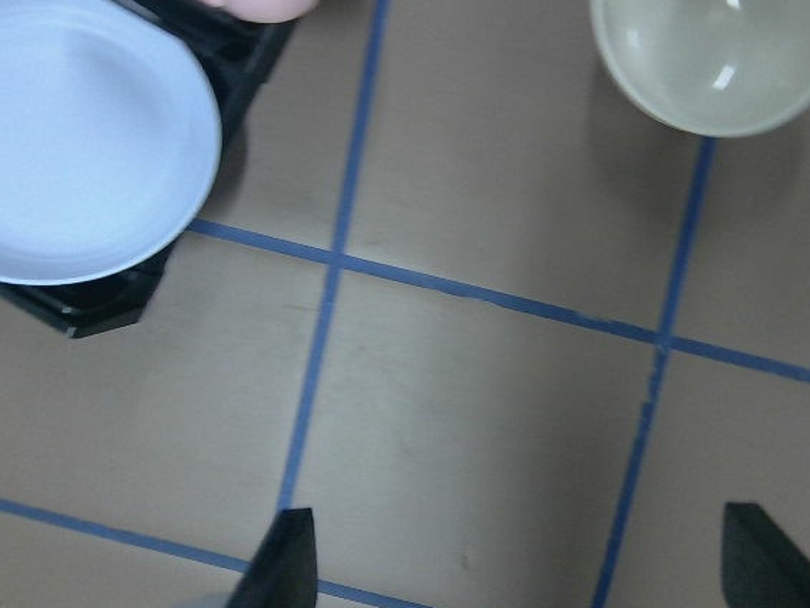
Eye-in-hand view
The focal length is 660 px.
Teleop check — nudging the hand 80 cm forward, would it still be short of the cream-white round bowl at (721, 30)?
Answer:
no
How far does the cream-white round bowl at (721, 30) sit to either side of the jaws in centimeters? A rough figure will do. Use signs: + is left.
Answer:
-16
